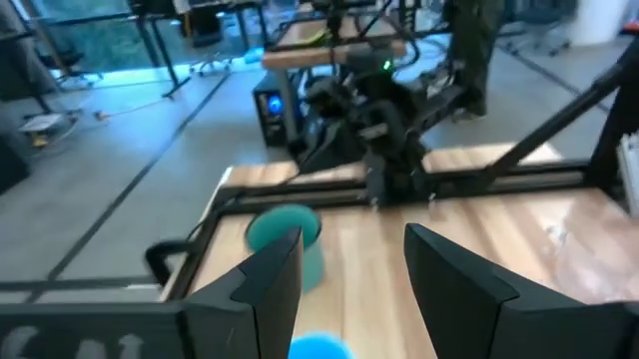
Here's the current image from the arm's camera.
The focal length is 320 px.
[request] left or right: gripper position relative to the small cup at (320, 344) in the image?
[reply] Right.
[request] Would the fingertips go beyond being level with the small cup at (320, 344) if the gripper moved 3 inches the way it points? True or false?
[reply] False.
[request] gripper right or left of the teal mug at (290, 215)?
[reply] Right.
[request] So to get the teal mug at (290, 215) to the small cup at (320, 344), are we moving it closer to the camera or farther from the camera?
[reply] Closer.
